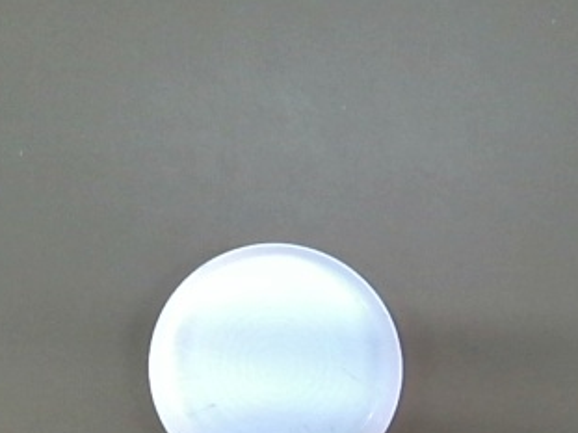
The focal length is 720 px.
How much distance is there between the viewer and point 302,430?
52.8cm

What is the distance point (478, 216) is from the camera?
52.6cm

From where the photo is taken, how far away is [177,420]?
1.726 ft

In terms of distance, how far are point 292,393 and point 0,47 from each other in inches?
13.14

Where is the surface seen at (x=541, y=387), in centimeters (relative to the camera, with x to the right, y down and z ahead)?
(18.9, 12.8, 52.1)

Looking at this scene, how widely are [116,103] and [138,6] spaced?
0.233 feet

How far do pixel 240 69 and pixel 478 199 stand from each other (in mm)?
197

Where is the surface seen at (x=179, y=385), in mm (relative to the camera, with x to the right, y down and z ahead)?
(-82, 127, 531)

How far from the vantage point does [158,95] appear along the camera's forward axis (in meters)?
0.541

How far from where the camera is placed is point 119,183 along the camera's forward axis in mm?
541

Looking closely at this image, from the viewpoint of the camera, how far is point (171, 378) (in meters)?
0.529

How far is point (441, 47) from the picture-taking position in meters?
0.529

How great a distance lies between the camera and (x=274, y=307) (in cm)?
52.9

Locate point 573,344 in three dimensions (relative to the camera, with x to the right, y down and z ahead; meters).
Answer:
(0.211, 0.095, 0.521)

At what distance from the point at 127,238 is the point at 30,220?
0.244 feet

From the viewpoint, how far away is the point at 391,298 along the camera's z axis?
528 mm

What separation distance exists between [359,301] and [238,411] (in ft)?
0.404

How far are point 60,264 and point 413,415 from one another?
0.288 metres
